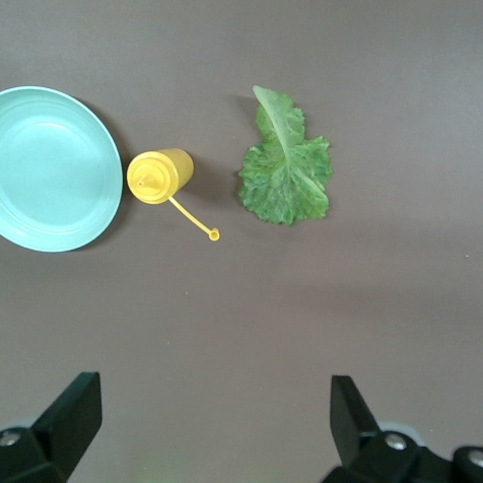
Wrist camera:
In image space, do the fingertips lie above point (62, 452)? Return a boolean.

True.

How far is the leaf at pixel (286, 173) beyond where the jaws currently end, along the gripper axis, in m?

The leaf at pixel (286, 173) is 0.326 m ahead.

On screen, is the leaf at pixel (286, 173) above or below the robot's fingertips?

The leaf at pixel (286, 173) appears above the robot's fingertips in the 2D image.

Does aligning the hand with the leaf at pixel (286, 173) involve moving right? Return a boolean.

True

